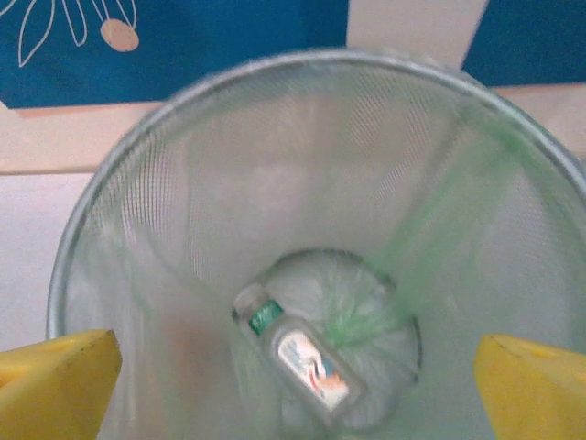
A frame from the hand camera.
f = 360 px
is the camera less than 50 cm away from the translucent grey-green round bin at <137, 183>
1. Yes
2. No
1

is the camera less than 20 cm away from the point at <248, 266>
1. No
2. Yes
1

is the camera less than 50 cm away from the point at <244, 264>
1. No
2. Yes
2

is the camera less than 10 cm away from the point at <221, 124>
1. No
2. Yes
1

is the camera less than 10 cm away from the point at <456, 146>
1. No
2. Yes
1

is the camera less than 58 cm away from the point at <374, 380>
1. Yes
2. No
1

